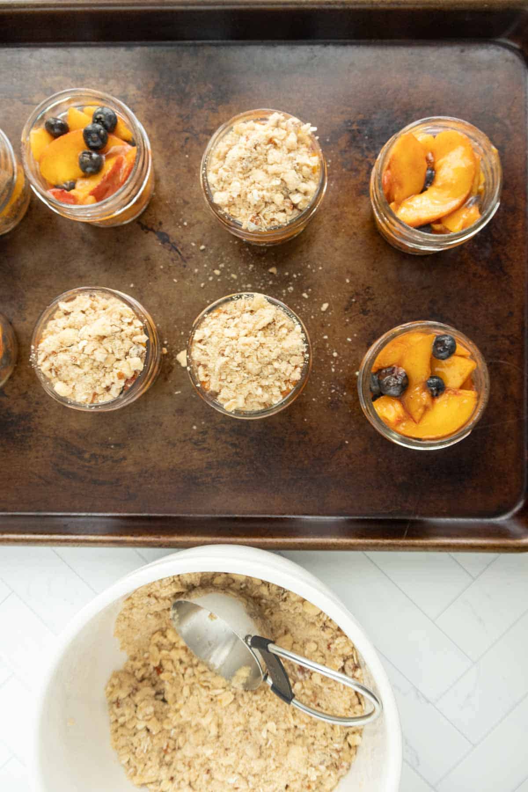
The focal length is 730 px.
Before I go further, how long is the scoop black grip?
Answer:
about 4.6 cm
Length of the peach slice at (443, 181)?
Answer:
about 5.9 cm
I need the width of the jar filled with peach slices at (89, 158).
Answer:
about 8.6 cm
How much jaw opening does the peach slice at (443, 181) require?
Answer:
about 2.2 cm
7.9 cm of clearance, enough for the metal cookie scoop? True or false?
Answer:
true
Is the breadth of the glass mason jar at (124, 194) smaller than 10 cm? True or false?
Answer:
true
